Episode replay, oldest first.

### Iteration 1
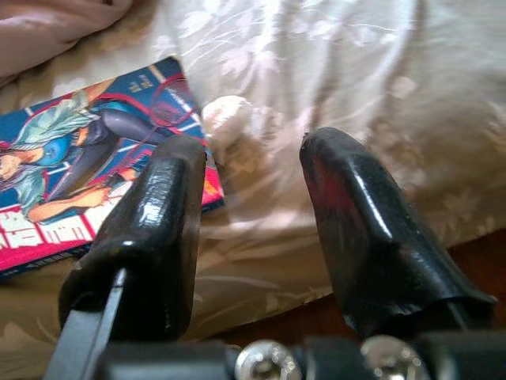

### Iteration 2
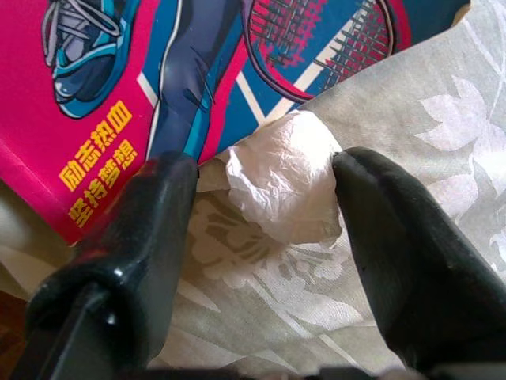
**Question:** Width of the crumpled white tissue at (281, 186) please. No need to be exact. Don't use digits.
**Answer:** Thirty-three millimetres.

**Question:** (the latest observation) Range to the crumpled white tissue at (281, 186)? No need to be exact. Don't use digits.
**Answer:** Ninety-six millimetres.

